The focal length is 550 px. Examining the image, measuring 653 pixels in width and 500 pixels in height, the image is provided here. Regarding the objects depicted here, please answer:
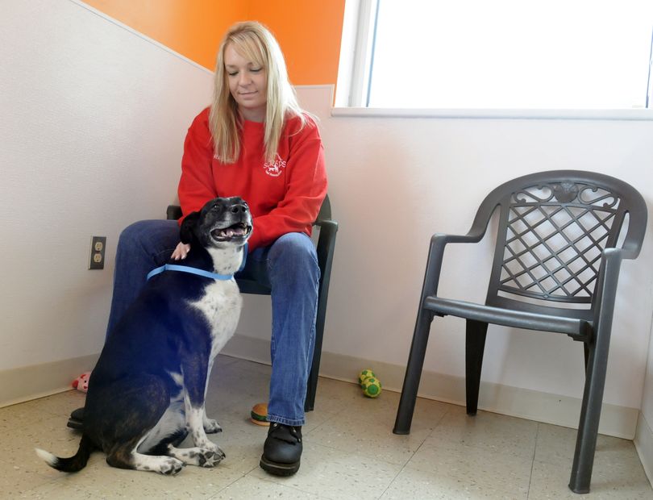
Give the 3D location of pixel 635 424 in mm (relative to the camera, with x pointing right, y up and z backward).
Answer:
(1087, -614, -1937)

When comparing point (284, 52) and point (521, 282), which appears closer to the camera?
point (521, 282)

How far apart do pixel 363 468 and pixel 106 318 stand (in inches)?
43.5

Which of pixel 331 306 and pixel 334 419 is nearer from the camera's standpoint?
pixel 334 419

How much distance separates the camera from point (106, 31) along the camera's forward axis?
6.16 ft

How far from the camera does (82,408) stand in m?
1.57

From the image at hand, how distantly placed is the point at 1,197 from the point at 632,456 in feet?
6.86

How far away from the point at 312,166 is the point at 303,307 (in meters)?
0.57

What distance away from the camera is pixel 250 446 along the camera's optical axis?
1550 mm

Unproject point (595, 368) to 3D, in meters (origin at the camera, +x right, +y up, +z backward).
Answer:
(0.73, -0.32, -1.50)

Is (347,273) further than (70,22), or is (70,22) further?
(347,273)

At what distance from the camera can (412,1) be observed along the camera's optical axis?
102 inches

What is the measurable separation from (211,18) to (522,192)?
1.53 meters

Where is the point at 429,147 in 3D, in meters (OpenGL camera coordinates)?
(0.42, 0.42, -2.26)

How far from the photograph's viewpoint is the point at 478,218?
81.7 inches

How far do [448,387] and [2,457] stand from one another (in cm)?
154

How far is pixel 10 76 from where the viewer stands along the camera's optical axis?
1.58 meters

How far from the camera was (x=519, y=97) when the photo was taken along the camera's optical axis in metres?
2.35

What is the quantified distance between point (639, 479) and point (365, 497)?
85cm

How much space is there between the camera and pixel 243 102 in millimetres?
1854

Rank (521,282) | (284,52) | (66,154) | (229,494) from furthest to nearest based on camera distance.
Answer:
1. (284,52)
2. (521,282)
3. (66,154)
4. (229,494)

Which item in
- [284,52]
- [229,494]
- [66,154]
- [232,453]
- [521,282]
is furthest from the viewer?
[284,52]

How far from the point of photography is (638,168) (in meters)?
1.97
